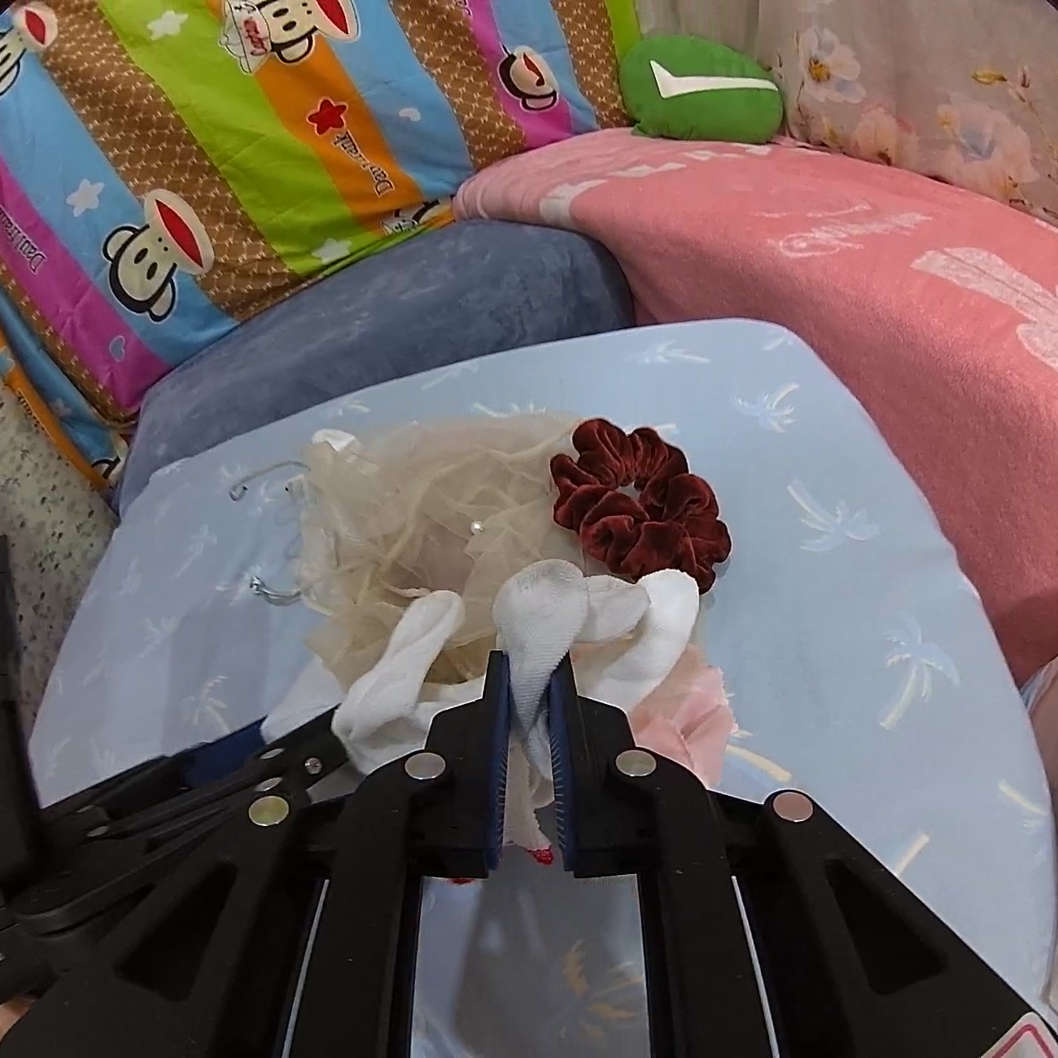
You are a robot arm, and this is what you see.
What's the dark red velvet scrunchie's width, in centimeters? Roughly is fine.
7 cm

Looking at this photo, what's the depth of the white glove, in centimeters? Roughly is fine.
13 cm

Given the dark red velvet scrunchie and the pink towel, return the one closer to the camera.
the dark red velvet scrunchie

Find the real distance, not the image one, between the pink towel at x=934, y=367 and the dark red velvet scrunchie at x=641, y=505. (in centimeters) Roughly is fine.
26 cm

